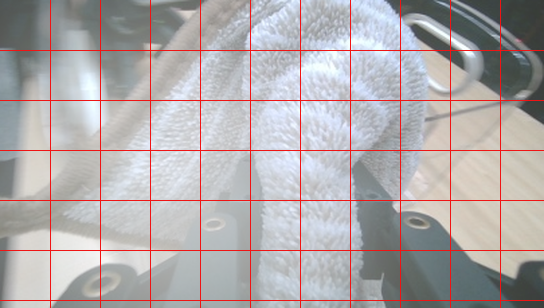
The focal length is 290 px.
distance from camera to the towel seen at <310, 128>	7 cm
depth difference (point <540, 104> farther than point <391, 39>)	132 cm
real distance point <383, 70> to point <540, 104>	184 cm
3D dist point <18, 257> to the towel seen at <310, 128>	22 cm
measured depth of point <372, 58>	7 cm
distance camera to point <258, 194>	8 cm
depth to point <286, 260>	7 cm
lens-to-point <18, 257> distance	19 cm
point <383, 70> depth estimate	7 cm
